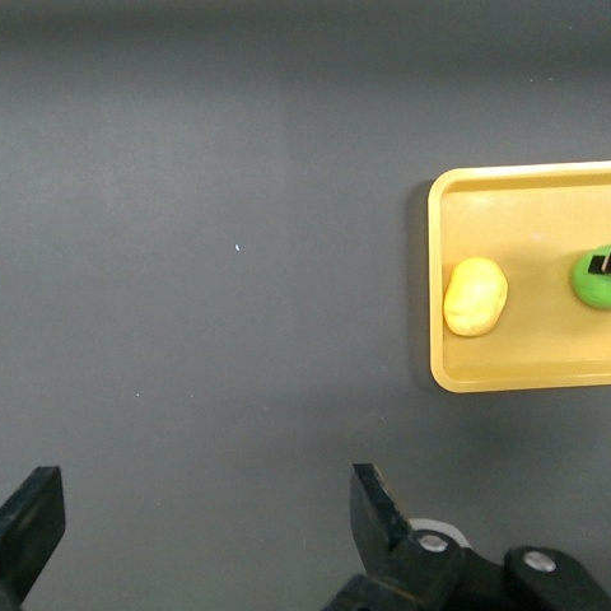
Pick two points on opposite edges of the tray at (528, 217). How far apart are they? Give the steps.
Physical size ≈ 26.1 cm
Opposite edges: (534, 166), (538, 387)
Apparent size = sqrt((538 - 534)^2 + (387 - 166)^2) = 221 px
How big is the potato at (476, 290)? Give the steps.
Physical size ≈ 8.8 cm
Opposite edges: (464, 335), (486, 259)
Apparent size = sqrt((486 - 464)^2 + (335 - 259)^2) = 79 px
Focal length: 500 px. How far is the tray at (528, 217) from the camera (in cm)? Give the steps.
Depth = focal length * physical size / apparent size = 500 * 26.1 / 221 = 59.0 cm
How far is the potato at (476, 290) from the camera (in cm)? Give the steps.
Depth = focal length * physical size / apparent size = 500 * 8.8 / 79 = 55.7 cm
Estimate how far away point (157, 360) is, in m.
0.610
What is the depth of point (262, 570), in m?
0.635
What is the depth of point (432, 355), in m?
0.582
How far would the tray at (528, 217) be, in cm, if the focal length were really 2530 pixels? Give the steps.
Depth = focal length * physical size / apparent size = 2530 * 26.1 / 221 = 298.8 cm
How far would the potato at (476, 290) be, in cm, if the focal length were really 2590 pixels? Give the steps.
Depth = focal length * physical size / apparent size = 2590 * 8.8 / 79 = 288.5 cm
